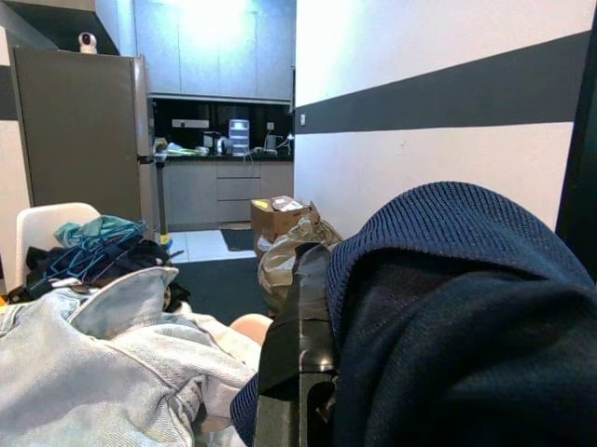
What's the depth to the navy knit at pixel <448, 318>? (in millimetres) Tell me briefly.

From the viewpoint of this photo, the navy knit at pixel <448, 318> is 60 millimetres away.

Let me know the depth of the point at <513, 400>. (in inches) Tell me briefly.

Measured from the camera, the point at <513, 400> is 2.4 inches away.

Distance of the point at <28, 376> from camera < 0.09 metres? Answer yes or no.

No

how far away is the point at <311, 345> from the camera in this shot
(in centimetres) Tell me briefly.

The point at <311, 345> appears at a camera distance of 6.3 centimetres.

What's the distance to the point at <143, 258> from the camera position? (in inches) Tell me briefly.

The distance from the camera to the point at <143, 258> is 42.6 inches.

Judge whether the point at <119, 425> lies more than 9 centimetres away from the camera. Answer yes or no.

Yes

